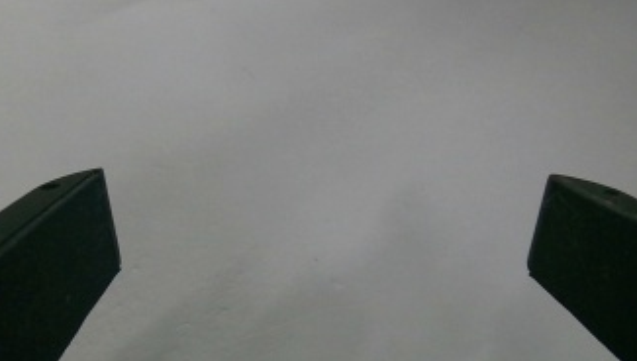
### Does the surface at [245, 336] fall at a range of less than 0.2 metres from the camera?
Yes.

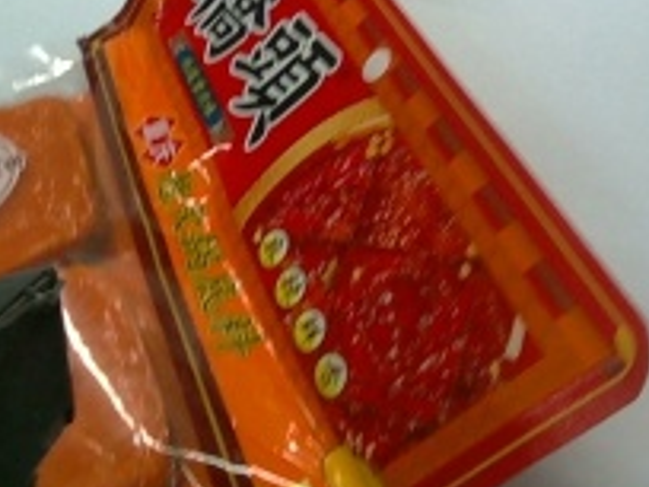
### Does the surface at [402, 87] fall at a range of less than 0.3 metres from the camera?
Yes.

